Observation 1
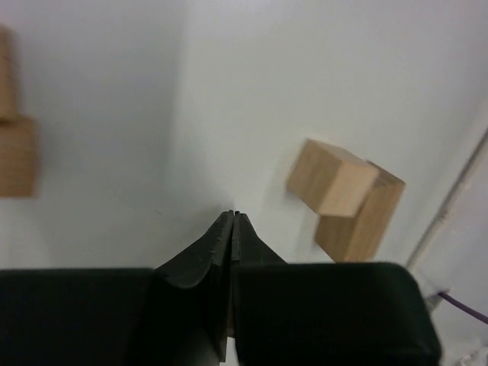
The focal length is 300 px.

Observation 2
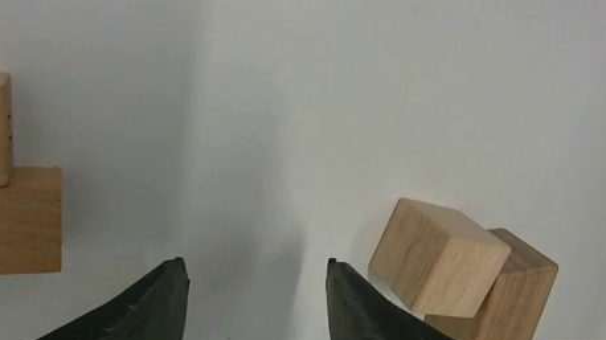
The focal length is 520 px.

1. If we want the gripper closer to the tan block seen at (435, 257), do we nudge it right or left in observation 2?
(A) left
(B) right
(B) right
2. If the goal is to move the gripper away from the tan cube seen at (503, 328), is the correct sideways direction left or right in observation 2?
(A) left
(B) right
(A) left
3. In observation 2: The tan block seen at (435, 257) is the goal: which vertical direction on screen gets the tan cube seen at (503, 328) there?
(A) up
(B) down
(A) up
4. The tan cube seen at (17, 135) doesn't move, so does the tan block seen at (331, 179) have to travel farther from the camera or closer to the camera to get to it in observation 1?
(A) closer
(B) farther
(A) closer
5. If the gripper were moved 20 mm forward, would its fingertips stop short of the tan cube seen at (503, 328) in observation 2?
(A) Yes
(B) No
(B) No
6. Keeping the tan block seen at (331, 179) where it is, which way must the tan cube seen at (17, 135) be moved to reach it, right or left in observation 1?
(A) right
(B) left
(A) right
